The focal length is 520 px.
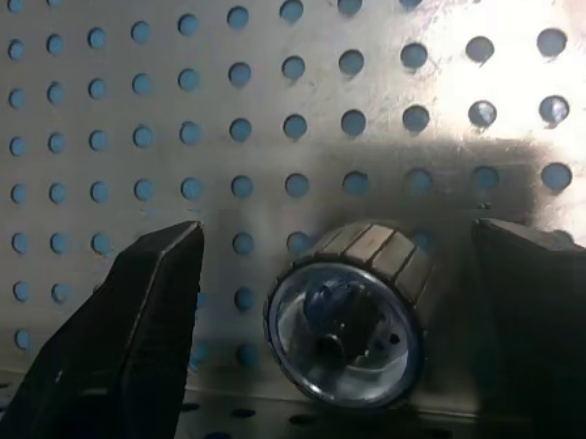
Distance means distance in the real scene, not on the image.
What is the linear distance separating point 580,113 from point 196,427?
4.29 inches

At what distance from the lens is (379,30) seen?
0.122 m

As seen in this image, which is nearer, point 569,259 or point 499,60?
point 569,259

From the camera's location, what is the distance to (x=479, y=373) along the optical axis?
0.118 m

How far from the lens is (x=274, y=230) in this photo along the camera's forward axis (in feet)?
0.432

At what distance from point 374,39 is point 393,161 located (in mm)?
30

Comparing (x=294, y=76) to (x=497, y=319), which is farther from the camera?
(x=294, y=76)

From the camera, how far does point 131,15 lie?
0.143 meters

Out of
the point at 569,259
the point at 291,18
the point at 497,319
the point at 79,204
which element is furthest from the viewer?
the point at 79,204

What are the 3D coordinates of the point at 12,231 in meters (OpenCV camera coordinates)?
(-0.088, 0.004, 0.159)

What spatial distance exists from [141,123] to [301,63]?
0.159ft

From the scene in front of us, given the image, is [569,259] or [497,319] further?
[497,319]

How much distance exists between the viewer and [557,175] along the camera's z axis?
0.366 feet

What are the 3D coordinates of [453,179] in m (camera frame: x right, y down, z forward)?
(0.037, -0.009, 0.118)

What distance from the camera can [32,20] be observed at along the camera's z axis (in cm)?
15.4

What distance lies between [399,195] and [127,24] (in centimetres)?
9.1

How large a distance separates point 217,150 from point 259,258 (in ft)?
0.100

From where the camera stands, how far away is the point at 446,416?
0.394 ft

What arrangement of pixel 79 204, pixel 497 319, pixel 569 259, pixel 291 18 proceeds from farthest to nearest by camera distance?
1. pixel 79 204
2. pixel 291 18
3. pixel 497 319
4. pixel 569 259

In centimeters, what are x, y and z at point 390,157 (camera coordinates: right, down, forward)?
(2.3, -1.5, 12.2)

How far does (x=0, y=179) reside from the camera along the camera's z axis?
160 mm

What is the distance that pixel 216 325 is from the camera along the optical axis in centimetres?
13.8

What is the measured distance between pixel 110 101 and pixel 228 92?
0.037 meters
